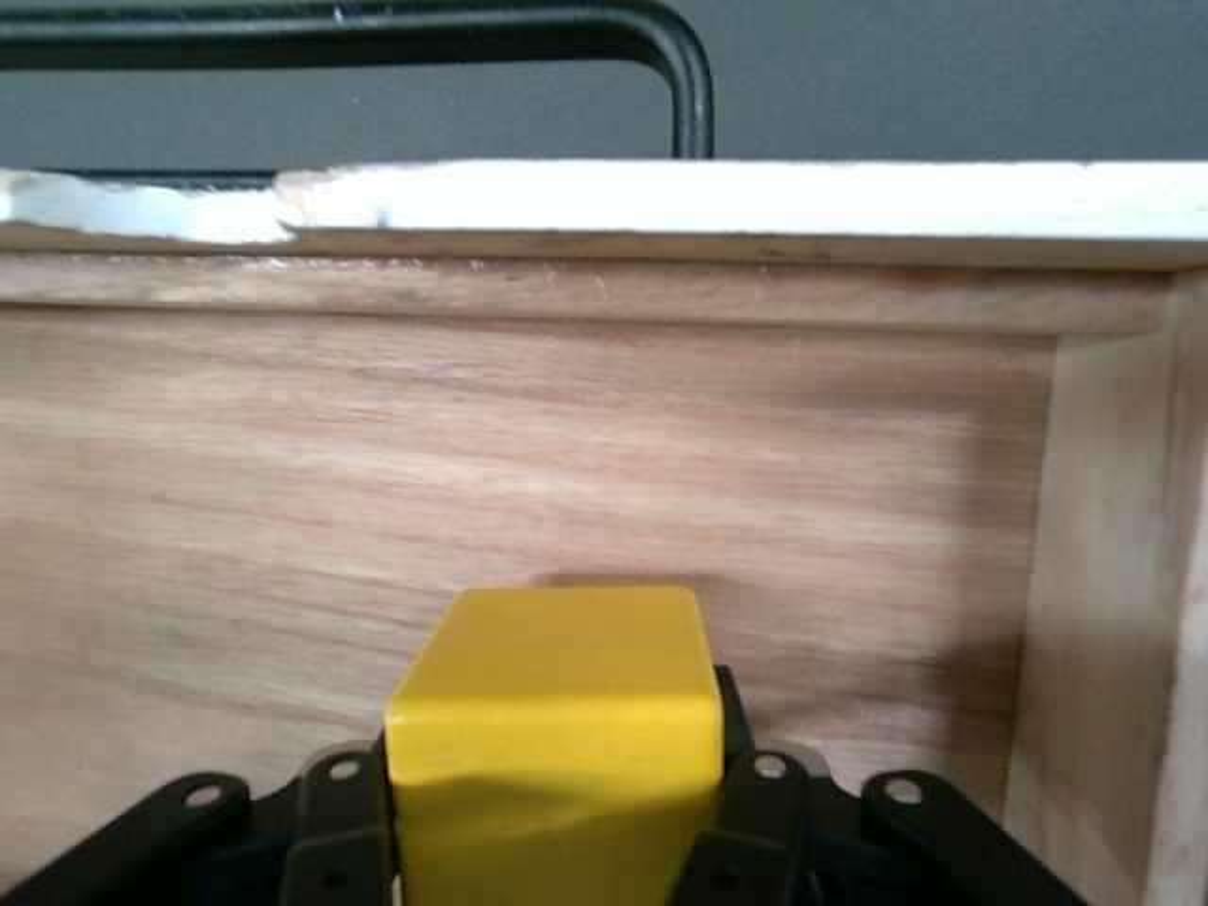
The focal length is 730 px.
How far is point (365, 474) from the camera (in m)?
0.173
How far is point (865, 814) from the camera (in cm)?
10.9
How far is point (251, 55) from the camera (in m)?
0.134
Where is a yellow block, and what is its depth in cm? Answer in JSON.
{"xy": [555, 716], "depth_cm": 10.2}
